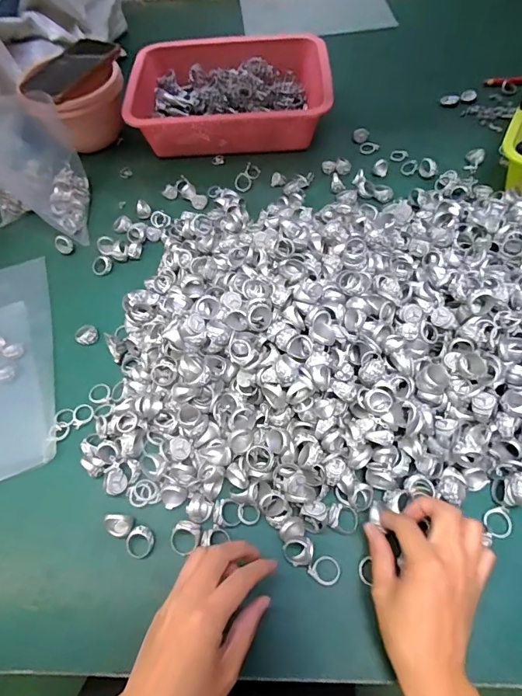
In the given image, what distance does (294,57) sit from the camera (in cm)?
71.3

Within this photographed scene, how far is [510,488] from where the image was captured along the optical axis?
1.230 ft

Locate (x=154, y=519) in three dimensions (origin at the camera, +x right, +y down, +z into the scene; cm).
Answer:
(-9.8, 15.8, 40.1)

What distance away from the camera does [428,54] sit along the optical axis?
890 mm

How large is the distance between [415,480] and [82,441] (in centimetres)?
32.2

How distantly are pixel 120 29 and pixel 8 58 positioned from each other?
326 mm

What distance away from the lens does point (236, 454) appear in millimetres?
405

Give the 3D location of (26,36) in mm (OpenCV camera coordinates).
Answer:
(-366, -486, 676)

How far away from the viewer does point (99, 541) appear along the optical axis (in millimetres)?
391

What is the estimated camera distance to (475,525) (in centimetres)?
33.2

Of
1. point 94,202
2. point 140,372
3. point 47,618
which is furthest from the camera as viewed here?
point 94,202

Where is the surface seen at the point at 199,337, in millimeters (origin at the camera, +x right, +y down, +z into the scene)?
(-59, -10, 416)

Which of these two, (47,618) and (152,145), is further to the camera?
(152,145)

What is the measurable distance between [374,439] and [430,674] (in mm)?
167

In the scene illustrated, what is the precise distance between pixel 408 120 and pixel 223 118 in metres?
0.307

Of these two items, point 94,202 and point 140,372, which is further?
point 94,202

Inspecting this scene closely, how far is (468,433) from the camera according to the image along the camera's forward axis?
15.55 inches

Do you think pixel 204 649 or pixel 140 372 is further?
pixel 140 372

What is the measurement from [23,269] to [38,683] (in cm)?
90.8

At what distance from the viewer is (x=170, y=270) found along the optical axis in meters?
0.529

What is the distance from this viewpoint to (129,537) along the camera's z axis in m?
0.388

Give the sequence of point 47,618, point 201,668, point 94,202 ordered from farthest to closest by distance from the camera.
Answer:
point 94,202, point 47,618, point 201,668

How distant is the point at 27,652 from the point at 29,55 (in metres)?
0.804
